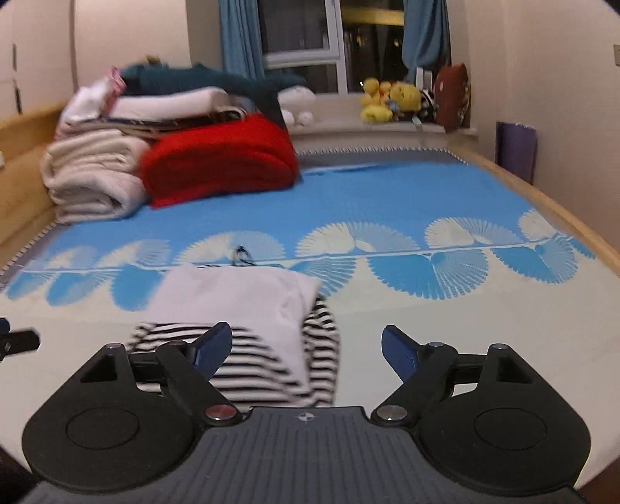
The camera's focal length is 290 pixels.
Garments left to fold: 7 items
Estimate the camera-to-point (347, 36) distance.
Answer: 171.4cm
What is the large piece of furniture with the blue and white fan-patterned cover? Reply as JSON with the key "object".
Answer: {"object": "bed"}
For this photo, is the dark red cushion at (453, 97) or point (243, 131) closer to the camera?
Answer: point (243, 131)
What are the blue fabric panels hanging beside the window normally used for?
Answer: Blocking light and giving privacy
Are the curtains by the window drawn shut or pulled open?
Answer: Pulled open
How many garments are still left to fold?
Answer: 7 items
